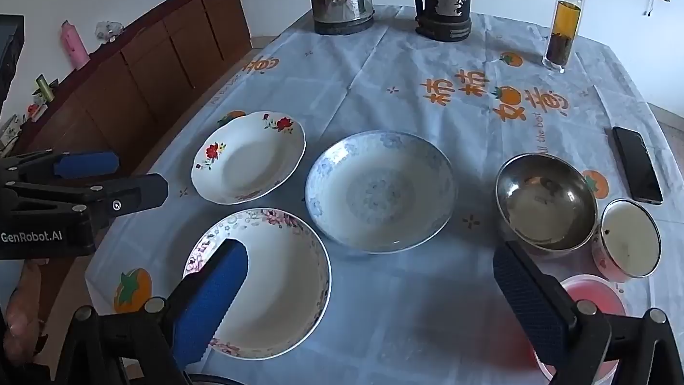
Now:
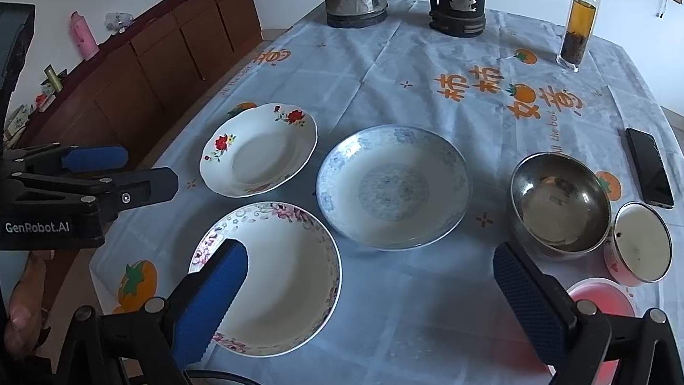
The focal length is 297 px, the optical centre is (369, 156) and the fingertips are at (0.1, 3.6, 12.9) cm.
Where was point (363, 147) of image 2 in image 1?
[350, 153]
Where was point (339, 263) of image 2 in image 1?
[329, 267]
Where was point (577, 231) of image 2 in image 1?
[563, 230]
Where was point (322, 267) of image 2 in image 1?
[312, 271]
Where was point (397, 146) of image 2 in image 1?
[384, 151]
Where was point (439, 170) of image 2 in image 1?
[426, 174]
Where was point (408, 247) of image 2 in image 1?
[395, 250]
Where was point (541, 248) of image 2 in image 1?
[528, 247]
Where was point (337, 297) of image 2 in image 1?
[327, 300]
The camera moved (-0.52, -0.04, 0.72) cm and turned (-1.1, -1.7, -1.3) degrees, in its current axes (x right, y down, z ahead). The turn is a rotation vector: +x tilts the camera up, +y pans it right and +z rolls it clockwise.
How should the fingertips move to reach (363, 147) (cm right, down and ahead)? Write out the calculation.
Match in image 1: (350, 153)
Lens distortion: small
Without the rotation = (350, 153) rotated by (1.1, 1.7, 1.3) degrees = (359, 147)
Shift in x = 359 - 363 = -4 px, too small to triangulate
Depth by eye ≈ 38.7 cm
Right of the camera = (x - centre x) * depth / focal length = (363 - 369) * 38.7 / 297 = -0.8 cm
Down from the camera = (y - centre y) * depth / focal length = (147 - 156) * 38.7 / 297 = -1.2 cm
From the fingertips = (right, down, depth) - fingertips = (-0.8, -1.2, 38.7) - (0.1, 3.6, 12.9) = (-0.9, -4.8, 25.8) cm
Is that point where the fingertips would close? no
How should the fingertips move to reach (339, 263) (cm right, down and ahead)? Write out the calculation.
Match in image 1: (329, 267)
Lens distortion: small
Without the rotation = (329, 267) rotated by (1.1, 1.7, 1.3) degrees = (336, 259)
Shift in y = 259 - 263 = -4 px, too small to triangulate
Depth by eye ≈ 26.9 cm
Right of the camera ≈ -2.9 cm
Down from the camera ≈ 10.3 cm
From the fingertips = (right, down, depth) - fingertips = (-2.9, 10.3, 26.9) - (0.1, 3.6, 12.9) = (-3.0, 6.7, 14.0) cm
Is that point where the fingertips would close? no
